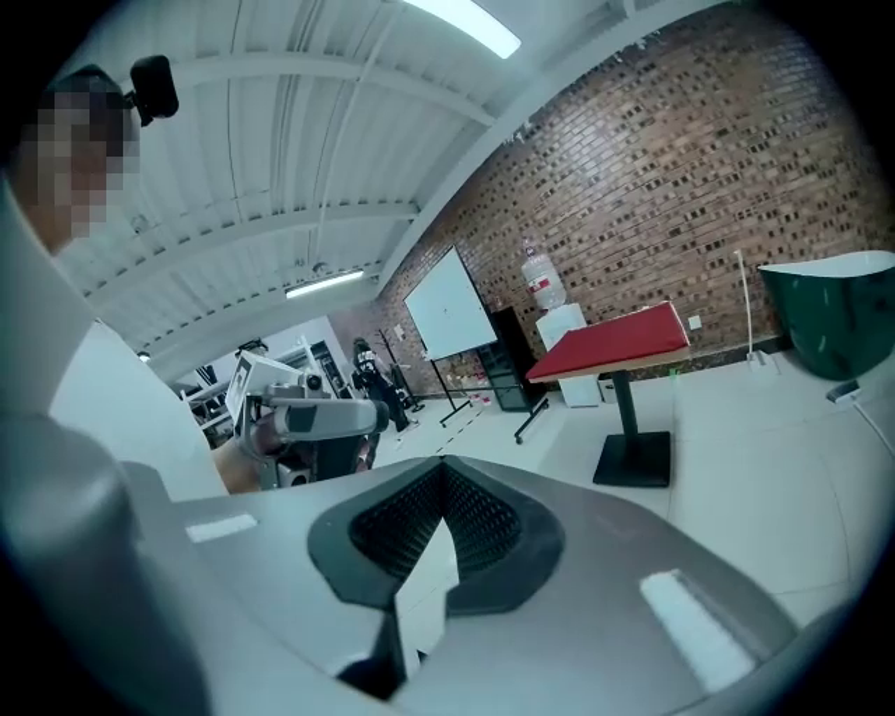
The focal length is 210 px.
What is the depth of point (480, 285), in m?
2.39
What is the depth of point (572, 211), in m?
1.38
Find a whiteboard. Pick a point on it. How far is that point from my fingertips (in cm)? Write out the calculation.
Where the fingertips would meet: at (432, 454), depth ≈ 10.7 cm
Whiteboard: at (445, 309), depth ≈ 210.9 cm
Ahead = object depth - fingertip depth = 210.9 - 10.7 = 200.2 cm
Right of the fingertips ≈ 0.8 cm
Down from the fingertips ≈ -51.2 cm
Distance = √(ahead² + right² + down²) = √(200.2² + 0.8² + (-51.2)²) = 206.6 cm
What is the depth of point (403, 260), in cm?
326.2
